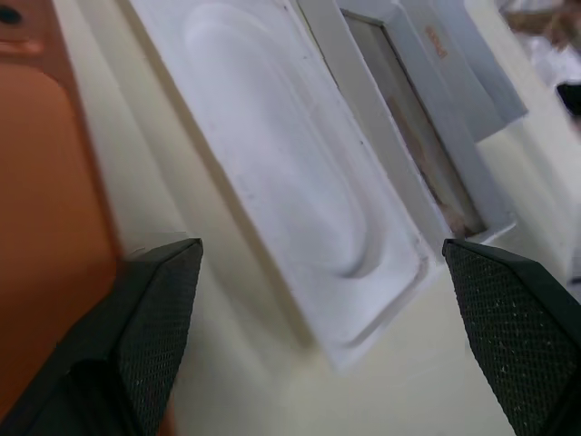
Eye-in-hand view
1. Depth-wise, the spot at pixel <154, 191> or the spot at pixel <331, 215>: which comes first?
the spot at pixel <154, 191>
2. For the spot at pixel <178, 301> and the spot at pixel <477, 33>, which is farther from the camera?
the spot at pixel <477, 33>
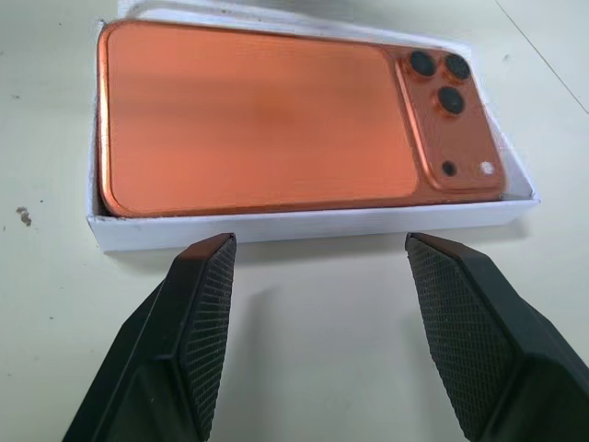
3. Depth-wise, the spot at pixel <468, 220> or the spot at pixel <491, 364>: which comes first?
the spot at pixel <491, 364>
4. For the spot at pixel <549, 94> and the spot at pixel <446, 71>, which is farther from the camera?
the spot at pixel <549, 94>
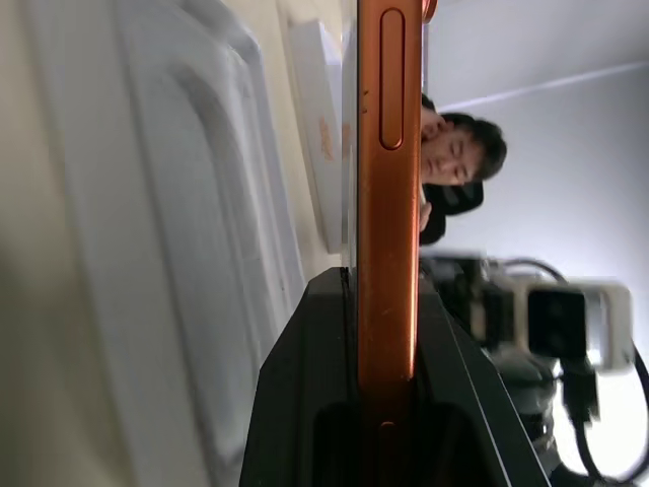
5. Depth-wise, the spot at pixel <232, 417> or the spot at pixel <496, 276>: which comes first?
the spot at pixel <232, 417>
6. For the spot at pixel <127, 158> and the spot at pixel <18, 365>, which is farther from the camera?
the spot at pixel <127, 158>
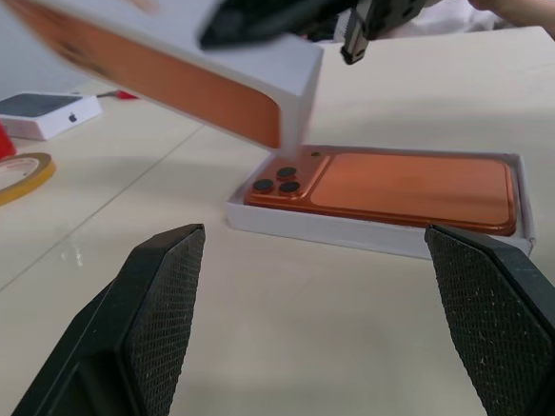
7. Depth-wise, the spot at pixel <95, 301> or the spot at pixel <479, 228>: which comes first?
the spot at pixel <95, 301>
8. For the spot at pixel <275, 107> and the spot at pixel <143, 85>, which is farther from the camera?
the spot at pixel <143, 85>
